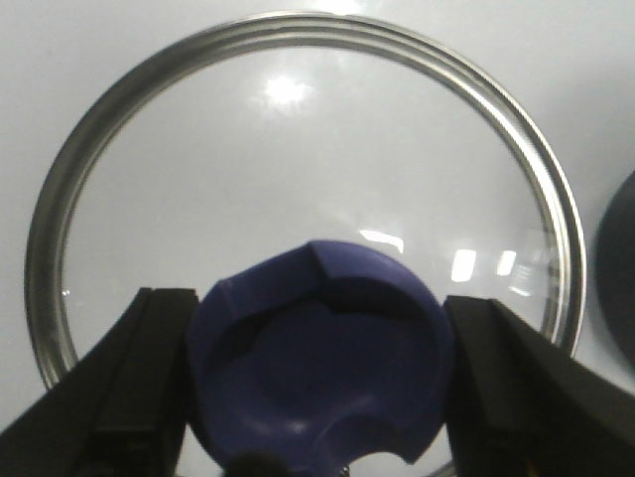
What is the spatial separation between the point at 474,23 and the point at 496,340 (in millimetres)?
250

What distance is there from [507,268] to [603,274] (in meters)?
0.047

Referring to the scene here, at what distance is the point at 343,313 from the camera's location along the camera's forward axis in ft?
0.319

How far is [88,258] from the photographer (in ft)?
0.965

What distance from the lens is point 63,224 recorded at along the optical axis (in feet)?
0.531

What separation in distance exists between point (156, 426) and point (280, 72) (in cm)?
25.6

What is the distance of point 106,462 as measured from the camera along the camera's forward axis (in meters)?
0.072

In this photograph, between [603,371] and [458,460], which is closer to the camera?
[458,460]

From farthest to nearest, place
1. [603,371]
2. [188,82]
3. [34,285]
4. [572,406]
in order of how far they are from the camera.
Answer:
[188,82] > [603,371] > [34,285] > [572,406]

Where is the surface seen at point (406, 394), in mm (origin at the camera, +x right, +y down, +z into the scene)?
(17, 34, 94)

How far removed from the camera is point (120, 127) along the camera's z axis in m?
0.167

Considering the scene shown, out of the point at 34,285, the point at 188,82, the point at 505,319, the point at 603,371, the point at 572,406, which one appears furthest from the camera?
the point at 188,82

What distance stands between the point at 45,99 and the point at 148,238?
0.109 m

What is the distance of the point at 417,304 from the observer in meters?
0.093

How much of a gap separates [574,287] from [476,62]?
0.151 meters

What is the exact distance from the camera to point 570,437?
72mm

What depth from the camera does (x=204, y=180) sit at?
0.964 feet

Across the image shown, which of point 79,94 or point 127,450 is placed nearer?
point 127,450

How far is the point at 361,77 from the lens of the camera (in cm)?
29.5

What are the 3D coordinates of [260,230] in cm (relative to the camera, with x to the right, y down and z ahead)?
(-3.4, 0.8, 28.8)

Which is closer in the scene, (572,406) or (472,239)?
(572,406)

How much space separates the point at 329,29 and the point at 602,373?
0.234 meters

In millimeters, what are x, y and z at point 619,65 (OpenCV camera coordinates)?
(175, -88, 285)
